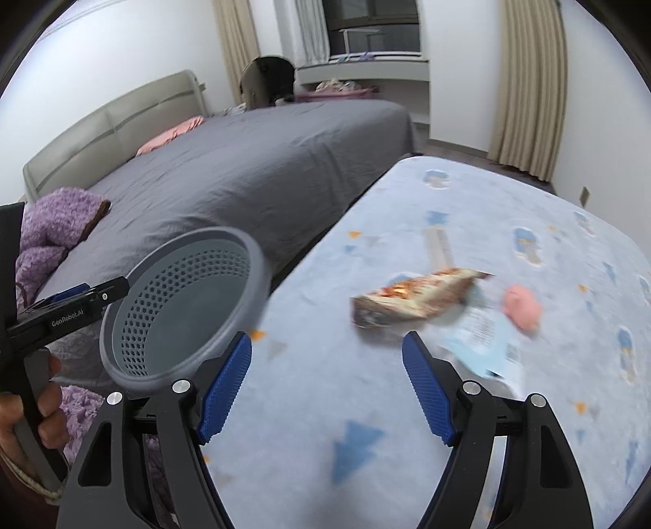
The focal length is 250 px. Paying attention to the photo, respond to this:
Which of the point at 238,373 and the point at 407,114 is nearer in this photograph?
the point at 238,373

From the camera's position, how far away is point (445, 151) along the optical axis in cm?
162.8

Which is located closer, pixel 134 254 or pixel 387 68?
pixel 134 254

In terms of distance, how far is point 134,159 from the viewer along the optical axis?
1402mm

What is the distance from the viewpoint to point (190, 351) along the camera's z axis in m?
0.441

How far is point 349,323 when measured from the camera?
0.762 feet

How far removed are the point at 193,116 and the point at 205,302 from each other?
2341 millimetres

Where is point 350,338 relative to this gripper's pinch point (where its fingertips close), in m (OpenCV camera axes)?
(0.020, 0.018, 0.092)

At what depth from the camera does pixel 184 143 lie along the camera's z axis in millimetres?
1067

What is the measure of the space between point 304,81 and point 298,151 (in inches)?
91.02

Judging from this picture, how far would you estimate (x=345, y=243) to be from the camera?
1.017 feet

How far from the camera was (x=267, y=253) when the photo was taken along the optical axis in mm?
608

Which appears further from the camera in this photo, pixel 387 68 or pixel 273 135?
pixel 387 68

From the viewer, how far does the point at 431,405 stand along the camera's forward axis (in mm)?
75

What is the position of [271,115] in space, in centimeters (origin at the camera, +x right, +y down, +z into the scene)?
(-27.9, -82.5, 105.6)

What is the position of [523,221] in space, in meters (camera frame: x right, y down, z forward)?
(0.319, -0.091, 0.306)

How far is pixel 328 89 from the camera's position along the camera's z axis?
1.916 metres

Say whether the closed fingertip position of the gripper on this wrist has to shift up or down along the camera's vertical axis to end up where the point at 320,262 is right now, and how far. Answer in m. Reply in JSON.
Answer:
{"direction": "up", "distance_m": 0.054}

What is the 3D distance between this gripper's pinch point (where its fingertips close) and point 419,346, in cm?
5.0

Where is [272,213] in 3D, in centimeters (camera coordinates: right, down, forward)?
(-13.0, -15.4, 57.7)

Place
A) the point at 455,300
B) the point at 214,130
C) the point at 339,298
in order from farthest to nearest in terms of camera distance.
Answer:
the point at 214,130
the point at 339,298
the point at 455,300

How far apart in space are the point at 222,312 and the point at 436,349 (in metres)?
0.409

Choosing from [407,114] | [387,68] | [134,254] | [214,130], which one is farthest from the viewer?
[387,68]

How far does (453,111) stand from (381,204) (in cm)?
182.9

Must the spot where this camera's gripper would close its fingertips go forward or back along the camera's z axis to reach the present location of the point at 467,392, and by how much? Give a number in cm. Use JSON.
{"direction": "back", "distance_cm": 6.3}

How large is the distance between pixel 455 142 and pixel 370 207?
6.165ft

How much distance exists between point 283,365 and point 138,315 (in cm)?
29.4
